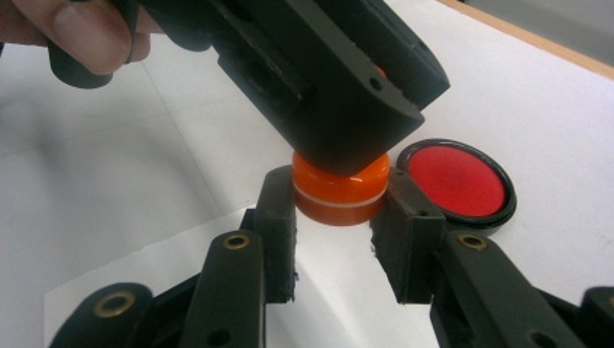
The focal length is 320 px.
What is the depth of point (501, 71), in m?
0.30
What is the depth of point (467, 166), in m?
0.19
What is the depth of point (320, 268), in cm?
15.3
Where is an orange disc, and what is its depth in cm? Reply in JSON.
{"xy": [338, 199], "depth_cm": 6.7}
